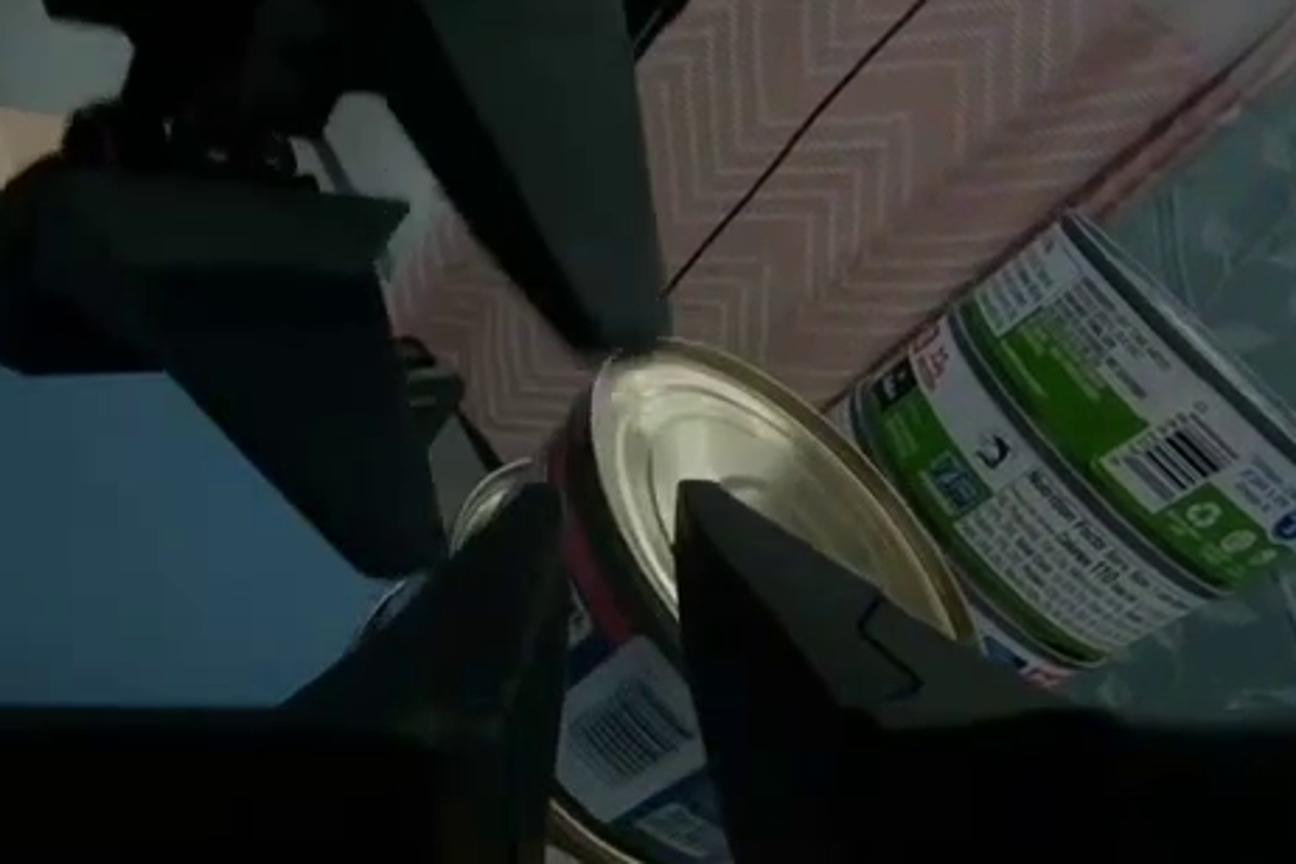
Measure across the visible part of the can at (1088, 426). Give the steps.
Real size ≈ 8.0 cm
Endpoints: (996, 273), (1197, 604)
Size in pixels = sqrt((1197 - 996)^2 + (604 - 273)^2) = 387 px
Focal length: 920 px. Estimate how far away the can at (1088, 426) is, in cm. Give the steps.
Distance = focal length * real size / size in pixels = 920 * 8.0 / 387 = 19.0 cm
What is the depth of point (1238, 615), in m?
1.32
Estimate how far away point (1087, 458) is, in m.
0.18
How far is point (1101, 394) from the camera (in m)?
0.18
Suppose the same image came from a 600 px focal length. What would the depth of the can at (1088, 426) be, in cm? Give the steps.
Distance = focal length * real size / size in pixels = 600 * 8.0 / 387 = 12.4 cm
